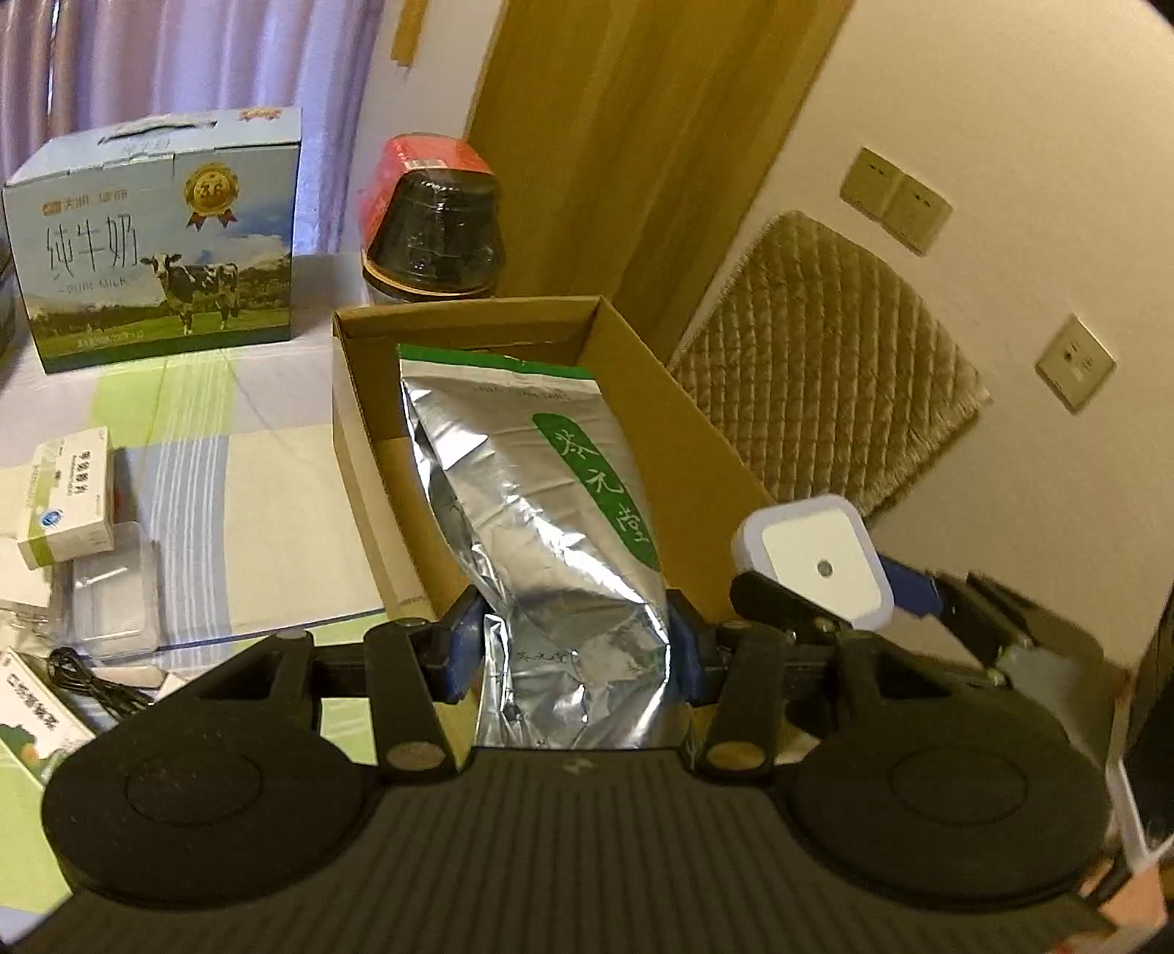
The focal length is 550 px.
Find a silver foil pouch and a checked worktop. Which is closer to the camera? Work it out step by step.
Silver foil pouch: at (543, 514), depth ≈ 13.5 cm
Checked worktop: at (243, 470), depth ≈ 36.3 cm
Comparison: 13.5 < 36.3
Closer to the camera: silver foil pouch
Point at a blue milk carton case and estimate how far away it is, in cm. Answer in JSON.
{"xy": [158, 239], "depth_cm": 31.5}
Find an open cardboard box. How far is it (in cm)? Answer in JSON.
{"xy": [682, 439], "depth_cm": 37.9}
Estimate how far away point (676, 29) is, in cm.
51.3
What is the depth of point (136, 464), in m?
0.326
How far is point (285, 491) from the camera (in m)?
0.367
